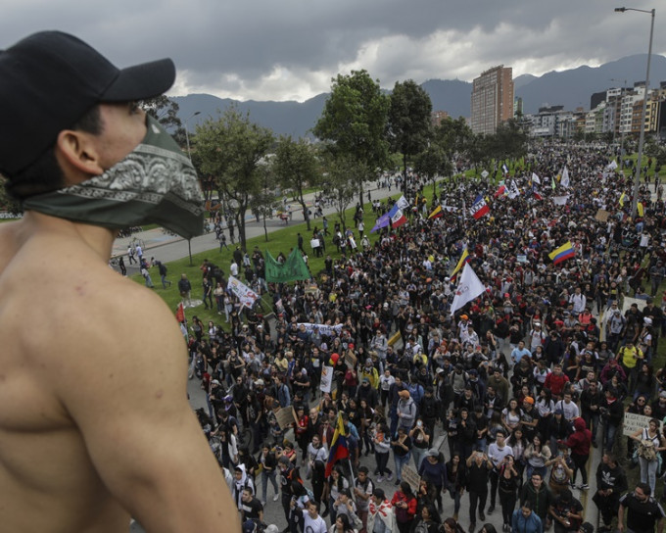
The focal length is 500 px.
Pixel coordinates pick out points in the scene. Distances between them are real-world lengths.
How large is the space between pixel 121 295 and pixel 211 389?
41.3 feet

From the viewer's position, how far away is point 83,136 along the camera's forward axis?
1.01 m

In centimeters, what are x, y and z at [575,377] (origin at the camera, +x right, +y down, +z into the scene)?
(595, 273, 1218)

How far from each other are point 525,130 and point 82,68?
83302mm

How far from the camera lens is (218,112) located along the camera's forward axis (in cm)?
3008

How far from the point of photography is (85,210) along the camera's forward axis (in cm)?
101

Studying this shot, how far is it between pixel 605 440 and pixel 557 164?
64.4 m

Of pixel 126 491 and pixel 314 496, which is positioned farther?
pixel 314 496

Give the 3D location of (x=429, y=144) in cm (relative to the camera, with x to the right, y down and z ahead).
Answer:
(1031, -1303, 5306)

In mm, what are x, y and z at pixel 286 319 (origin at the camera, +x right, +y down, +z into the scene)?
(-1813, 2080, 19344)

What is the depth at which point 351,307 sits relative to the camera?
718 inches

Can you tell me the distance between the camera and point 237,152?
29.5m

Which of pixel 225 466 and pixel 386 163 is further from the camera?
pixel 386 163

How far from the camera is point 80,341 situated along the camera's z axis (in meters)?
0.87

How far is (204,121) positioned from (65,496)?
31.2m

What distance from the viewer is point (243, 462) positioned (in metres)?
9.78

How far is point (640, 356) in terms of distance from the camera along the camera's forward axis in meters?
12.6

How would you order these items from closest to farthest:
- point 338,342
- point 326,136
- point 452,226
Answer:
point 338,342, point 452,226, point 326,136

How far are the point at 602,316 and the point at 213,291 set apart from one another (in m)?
16.9

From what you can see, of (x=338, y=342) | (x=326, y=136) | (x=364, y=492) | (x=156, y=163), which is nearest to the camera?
(x=156, y=163)

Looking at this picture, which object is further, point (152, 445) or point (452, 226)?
point (452, 226)

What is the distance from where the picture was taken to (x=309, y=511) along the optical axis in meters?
7.91

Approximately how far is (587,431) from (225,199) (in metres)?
29.0
